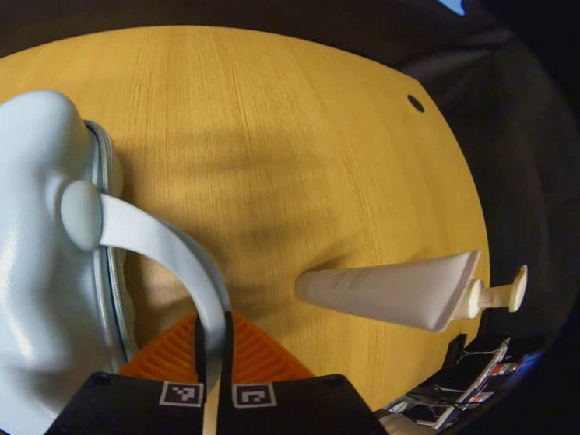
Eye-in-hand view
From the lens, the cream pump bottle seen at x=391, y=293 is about 117 millimeters away.
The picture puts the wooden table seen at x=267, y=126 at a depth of 245 millimeters.
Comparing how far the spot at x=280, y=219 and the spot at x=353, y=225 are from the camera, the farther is the spot at x=353, y=225.
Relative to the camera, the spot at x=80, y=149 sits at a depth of 87 millimeters.
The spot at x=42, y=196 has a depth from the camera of 62 millimeters.
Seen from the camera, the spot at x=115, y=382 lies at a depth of 50 millimeters.
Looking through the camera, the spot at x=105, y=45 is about 185 millimeters away.
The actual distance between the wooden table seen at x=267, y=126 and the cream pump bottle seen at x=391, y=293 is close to 212 millimeters.
